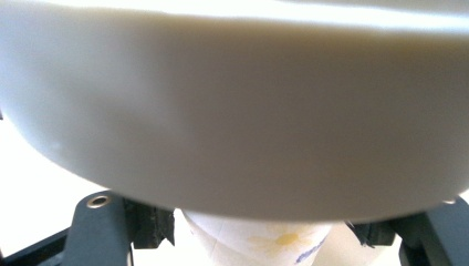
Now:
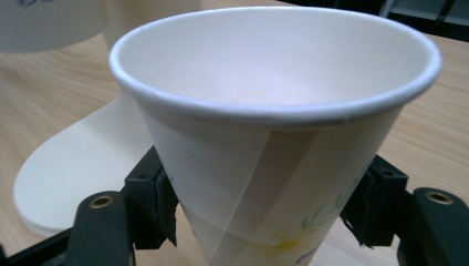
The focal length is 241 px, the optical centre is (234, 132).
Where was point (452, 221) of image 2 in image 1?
on the gripper
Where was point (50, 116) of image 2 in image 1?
hidden
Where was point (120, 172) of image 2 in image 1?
out of view
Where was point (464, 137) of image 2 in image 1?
out of view
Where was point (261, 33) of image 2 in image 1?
out of view
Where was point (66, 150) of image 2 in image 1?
out of view
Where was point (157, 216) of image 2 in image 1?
on the gripper
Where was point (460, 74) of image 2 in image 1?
out of view
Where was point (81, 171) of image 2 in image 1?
out of view
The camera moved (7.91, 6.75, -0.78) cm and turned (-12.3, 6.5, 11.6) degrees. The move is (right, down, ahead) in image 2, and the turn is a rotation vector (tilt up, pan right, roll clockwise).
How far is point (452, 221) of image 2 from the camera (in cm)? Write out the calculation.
In image 1: it moves with the camera, so can't triangulate
Depth by eye ≈ 5.5 cm
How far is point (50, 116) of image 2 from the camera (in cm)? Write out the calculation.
In image 1: hidden, so can't triangulate
Depth by eye ≈ 22.1 cm
